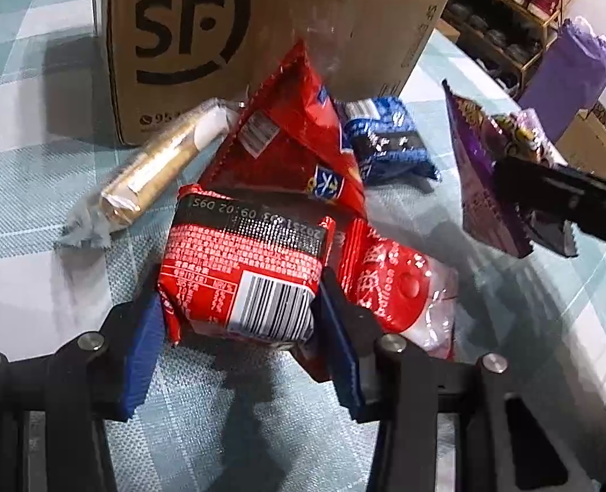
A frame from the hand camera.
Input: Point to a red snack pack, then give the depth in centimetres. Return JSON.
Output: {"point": [248, 276], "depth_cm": 11}
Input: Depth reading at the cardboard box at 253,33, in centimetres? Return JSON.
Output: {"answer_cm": 14}
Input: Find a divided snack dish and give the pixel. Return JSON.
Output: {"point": null}
